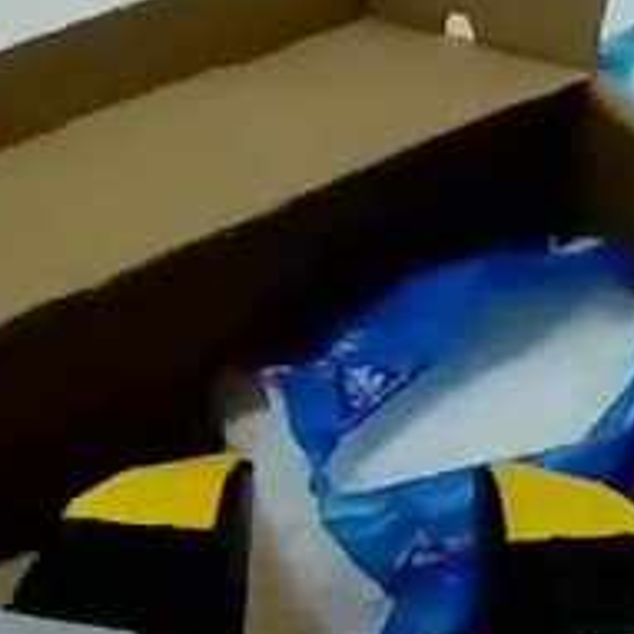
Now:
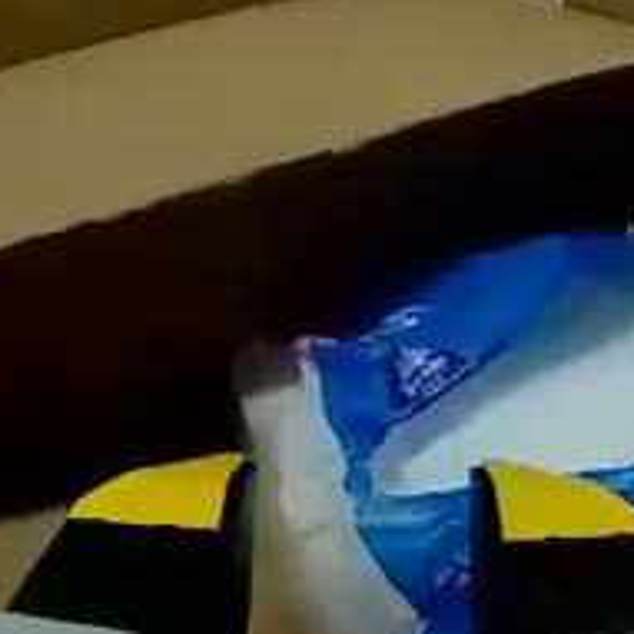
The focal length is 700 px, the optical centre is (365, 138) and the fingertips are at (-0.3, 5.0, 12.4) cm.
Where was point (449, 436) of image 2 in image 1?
[399, 438]
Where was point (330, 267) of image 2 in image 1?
[287, 300]
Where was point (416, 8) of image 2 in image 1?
[348, 59]
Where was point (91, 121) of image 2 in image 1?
[75, 198]
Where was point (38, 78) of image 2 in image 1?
[20, 159]
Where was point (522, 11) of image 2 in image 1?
[439, 54]
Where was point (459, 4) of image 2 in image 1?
[385, 53]
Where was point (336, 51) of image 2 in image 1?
[277, 112]
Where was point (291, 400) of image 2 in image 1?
[261, 422]
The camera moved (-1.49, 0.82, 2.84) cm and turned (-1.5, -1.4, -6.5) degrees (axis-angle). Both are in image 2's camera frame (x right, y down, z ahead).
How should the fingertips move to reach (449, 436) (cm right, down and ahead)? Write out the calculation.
Match in image 1: (399, 438)
Lens distortion: too large to triangulate
Estimated depth: about 14.1 cm
Right of the camera: about 1.8 cm
Down from the camera: about 6.4 cm
Offset = (right, down, depth) - fingertips = (1.8, 6.4, 14.1) - (-0.3, 5.0, 12.4) = (2.1, 1.4, 1.7) cm
Between the fingers? no
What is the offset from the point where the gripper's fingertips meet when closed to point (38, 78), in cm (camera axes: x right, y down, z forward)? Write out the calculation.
Match in image 1: (20, 159)
Lens distortion: too large to triangulate
Estimated depth: about 22.1 cm
Right of the camera: about -11.2 cm
Down from the camera: about -2.1 cm
Offset = (right, down, depth) - fingertips = (-11.2, -2.1, 22.1) - (-0.3, 5.0, 12.4) = (-10.9, -7.1, 9.7) cm
Between the fingers? no
